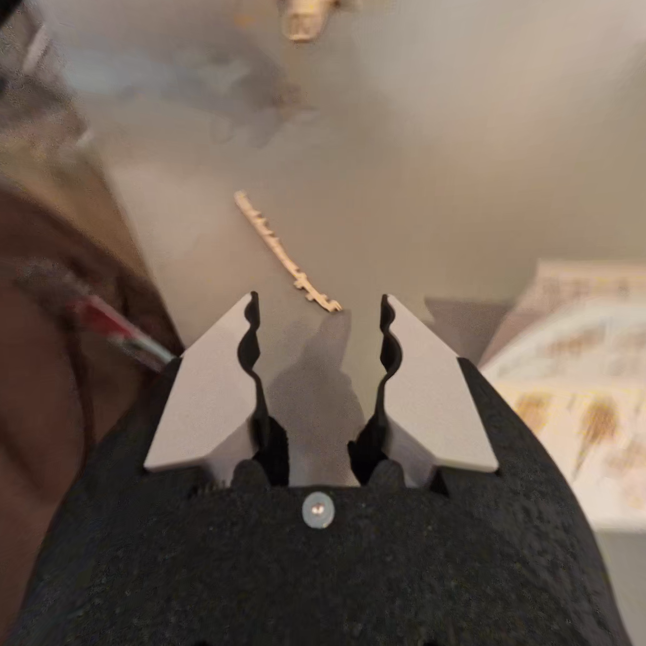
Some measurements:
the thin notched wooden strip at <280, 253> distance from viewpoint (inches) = 7.6
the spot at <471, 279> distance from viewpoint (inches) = 7.7
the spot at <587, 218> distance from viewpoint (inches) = 7.9
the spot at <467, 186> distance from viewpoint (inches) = 8.1
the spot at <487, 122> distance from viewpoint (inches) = 8.4
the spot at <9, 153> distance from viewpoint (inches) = 9.0
